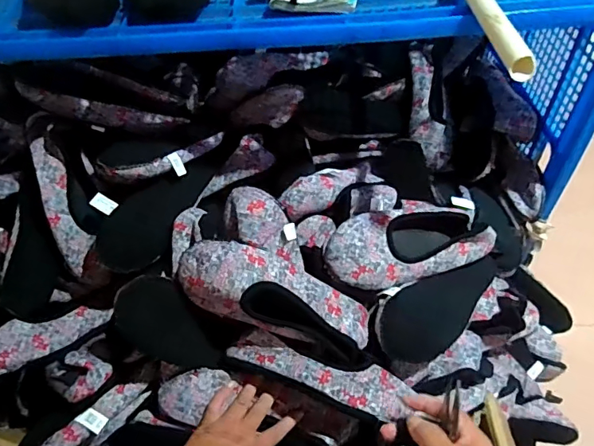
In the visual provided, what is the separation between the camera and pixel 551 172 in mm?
808

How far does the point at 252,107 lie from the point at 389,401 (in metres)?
0.526

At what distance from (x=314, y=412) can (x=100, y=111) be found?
550 mm

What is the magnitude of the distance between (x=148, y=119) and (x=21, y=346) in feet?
1.265

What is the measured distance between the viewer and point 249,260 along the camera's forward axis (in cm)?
57.8

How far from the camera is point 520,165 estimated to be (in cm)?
85.6

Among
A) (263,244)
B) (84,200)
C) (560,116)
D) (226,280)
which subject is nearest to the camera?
(226,280)

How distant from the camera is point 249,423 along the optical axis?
60.1cm

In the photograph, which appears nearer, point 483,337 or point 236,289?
point 236,289

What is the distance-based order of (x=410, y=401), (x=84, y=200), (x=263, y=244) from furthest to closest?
(x=84, y=200) → (x=263, y=244) → (x=410, y=401)

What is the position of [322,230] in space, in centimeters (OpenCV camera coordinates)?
(3.7, 1.1, 69.0)

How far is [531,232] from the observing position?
0.874 meters

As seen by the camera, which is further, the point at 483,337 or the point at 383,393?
the point at 483,337

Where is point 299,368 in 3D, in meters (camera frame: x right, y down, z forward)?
(0.003, 0.176, 0.589)

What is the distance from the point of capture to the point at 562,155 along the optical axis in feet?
2.547

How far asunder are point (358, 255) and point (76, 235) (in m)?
0.392

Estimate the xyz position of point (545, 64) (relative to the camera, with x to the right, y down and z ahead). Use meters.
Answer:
(0.409, -0.261, 0.802)

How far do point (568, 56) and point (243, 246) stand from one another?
0.585 metres

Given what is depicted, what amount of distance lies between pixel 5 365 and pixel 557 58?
0.909 m

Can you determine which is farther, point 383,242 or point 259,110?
point 259,110

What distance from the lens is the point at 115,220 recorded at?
0.664 meters

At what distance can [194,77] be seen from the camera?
915 mm

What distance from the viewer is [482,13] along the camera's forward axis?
0.537 m
